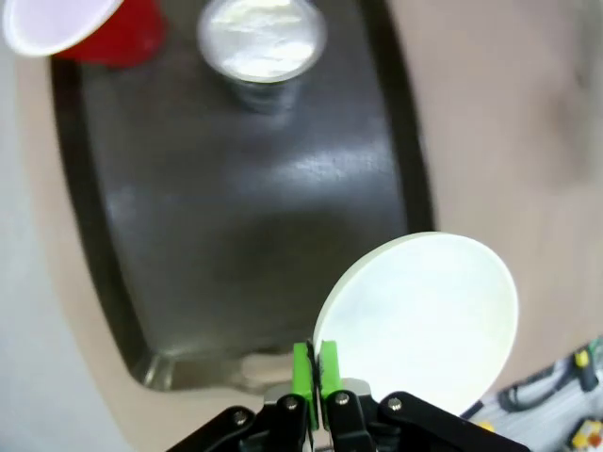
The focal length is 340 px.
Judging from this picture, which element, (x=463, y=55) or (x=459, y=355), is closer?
(x=459, y=355)

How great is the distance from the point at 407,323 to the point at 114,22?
227 mm

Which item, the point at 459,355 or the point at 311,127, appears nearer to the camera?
the point at 459,355

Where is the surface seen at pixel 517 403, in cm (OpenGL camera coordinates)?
(43.3, -34.5, -52.5)

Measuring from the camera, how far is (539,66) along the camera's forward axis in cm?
26.6

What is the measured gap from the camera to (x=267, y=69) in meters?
0.143

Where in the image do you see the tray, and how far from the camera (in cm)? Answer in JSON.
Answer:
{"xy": [236, 217], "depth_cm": 27.0}

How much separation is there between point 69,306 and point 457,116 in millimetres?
404

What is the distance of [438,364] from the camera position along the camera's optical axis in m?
0.157

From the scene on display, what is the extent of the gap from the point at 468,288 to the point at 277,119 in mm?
186

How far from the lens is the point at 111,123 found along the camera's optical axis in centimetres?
24.6

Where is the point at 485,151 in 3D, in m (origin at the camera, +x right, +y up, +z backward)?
(0.171, 0.074, -0.279)

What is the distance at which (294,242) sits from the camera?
0.277 m

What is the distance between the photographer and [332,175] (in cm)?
26.8

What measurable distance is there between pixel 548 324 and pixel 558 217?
0.133 meters

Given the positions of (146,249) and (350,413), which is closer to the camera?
(350,413)

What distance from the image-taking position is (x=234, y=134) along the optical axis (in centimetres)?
25.6

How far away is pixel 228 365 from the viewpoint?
28.6 cm
